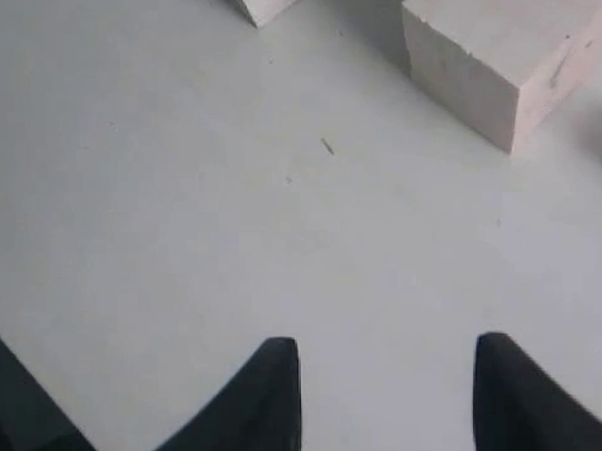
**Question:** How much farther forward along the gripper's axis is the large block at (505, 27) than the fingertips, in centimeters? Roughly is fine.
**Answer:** 22 centimeters

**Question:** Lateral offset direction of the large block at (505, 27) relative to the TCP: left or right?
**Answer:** right

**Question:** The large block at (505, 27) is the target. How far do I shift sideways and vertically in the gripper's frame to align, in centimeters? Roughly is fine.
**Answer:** right 6 centimeters; up 5 centimeters

